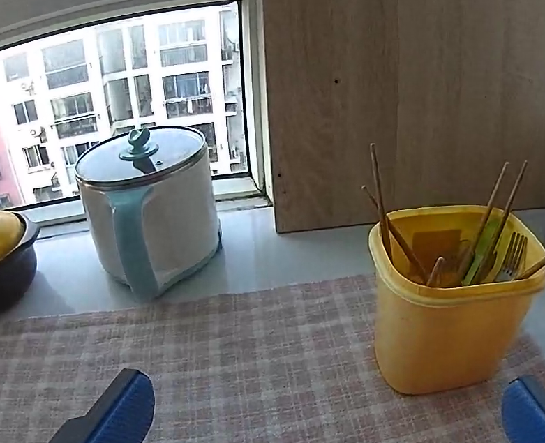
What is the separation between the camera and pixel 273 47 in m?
0.509

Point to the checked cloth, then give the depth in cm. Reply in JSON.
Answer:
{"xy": [253, 408], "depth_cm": 36.5}

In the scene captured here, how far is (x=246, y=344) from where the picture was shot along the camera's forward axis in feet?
1.413

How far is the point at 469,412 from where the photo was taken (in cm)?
33.4

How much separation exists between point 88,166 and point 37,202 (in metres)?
0.285

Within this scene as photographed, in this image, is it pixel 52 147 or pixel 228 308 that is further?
pixel 52 147

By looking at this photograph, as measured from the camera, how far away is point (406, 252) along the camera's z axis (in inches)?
14.00

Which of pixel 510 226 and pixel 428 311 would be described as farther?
pixel 510 226

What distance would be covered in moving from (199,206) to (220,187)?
18.9 cm

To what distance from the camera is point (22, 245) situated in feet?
1.605

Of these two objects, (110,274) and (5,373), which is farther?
(110,274)

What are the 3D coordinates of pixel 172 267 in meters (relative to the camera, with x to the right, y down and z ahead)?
(-0.119, 0.053, 0.500)

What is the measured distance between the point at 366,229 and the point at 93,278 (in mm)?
390

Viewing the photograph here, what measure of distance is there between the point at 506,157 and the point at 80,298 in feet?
2.121

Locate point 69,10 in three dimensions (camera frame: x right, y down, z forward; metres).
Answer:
(-0.282, -0.288, 0.487)

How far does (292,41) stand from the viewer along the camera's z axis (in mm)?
508

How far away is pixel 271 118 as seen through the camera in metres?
0.545

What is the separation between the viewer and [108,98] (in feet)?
2.047
